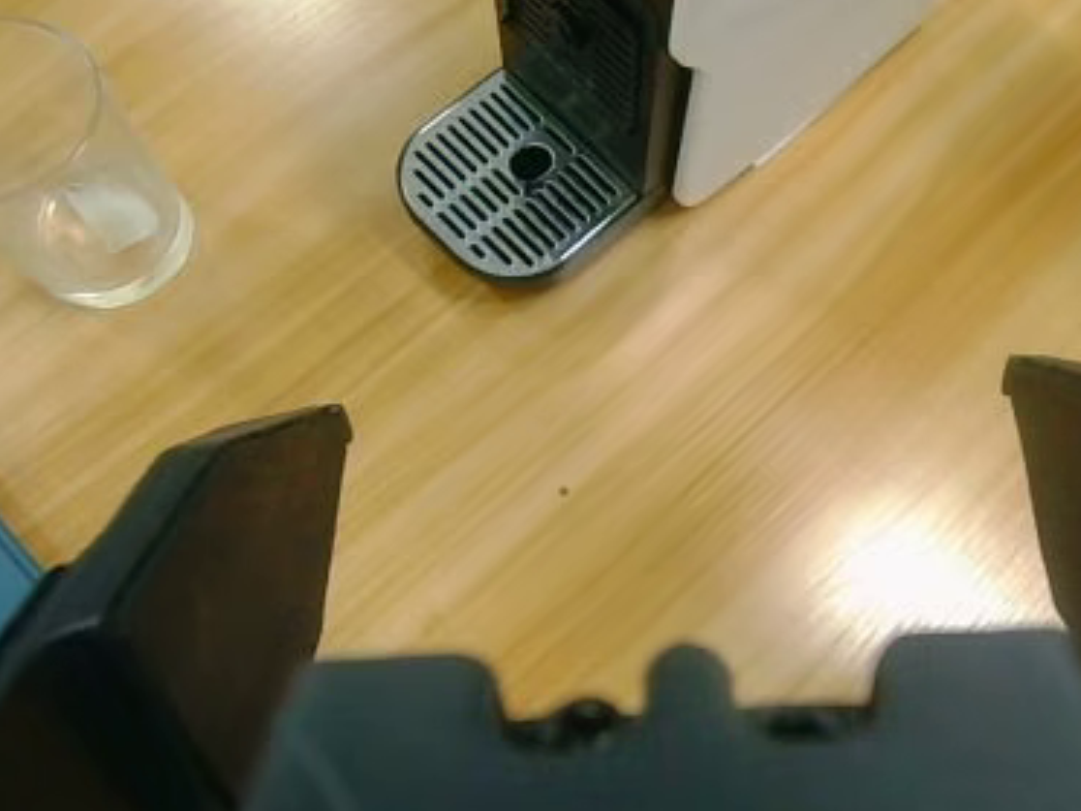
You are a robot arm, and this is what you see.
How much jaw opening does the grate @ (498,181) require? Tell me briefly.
The grate @ (498,181): about 8.4 centimeters.
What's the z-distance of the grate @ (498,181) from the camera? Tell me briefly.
35.7 centimeters, roughly.
